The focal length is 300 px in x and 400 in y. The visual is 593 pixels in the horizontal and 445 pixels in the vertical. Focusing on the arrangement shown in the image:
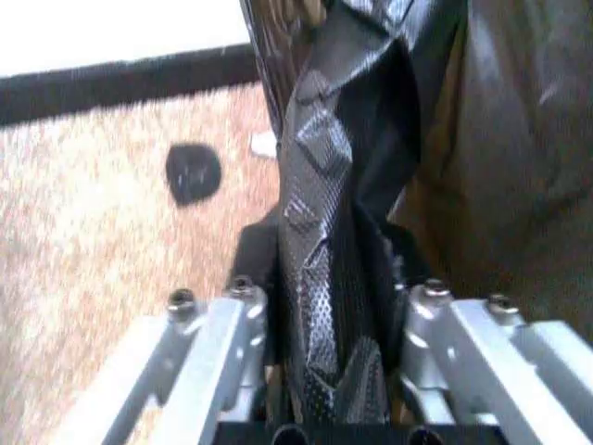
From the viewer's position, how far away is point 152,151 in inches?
13.91

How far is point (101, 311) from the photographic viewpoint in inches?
11.43

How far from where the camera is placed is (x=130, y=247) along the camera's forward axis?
31.5 cm
